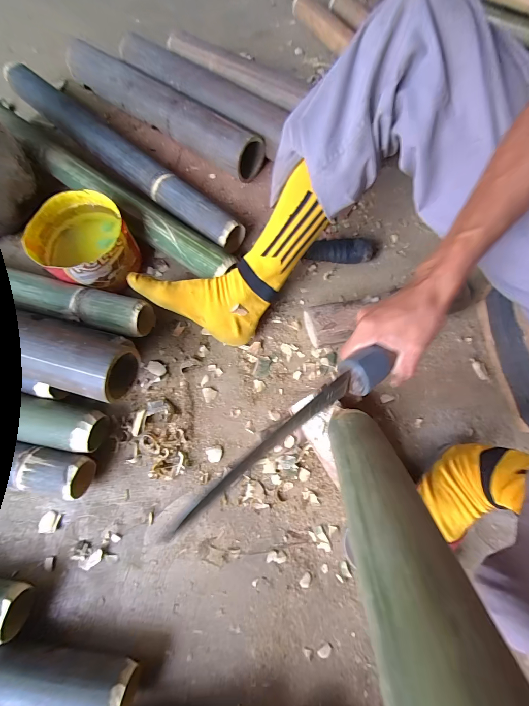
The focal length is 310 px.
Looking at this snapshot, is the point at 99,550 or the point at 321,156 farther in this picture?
the point at 99,550

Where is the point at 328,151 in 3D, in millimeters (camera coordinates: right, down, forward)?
(78, -248, 377)

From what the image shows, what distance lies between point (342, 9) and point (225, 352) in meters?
0.842

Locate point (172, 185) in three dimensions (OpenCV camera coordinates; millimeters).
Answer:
(-165, -301, 553)

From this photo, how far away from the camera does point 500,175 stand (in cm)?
28.0

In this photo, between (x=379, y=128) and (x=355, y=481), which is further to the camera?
(x=379, y=128)

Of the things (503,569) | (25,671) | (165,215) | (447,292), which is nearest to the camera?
(503,569)

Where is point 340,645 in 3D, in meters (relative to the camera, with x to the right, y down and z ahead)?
(0.100, 0.383, 0.401)

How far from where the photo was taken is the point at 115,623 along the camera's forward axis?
1.329 ft

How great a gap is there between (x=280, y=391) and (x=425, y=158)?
36.2 centimetres

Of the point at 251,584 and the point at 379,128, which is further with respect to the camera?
the point at 251,584

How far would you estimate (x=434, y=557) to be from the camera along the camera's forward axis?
17.0 centimetres

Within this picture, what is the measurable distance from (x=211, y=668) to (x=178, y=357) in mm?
425

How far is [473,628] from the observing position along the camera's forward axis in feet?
0.452

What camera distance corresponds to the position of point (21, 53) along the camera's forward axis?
0.806 meters

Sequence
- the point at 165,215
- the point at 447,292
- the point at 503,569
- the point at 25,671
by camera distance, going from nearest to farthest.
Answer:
the point at 503,569, the point at 447,292, the point at 25,671, the point at 165,215

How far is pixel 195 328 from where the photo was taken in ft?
1.770

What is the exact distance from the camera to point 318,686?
388mm

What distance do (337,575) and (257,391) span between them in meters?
0.282

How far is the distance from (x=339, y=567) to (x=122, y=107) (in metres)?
0.958

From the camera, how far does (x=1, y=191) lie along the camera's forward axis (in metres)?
0.534

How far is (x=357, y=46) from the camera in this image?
1.121ft

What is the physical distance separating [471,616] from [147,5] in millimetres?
1523
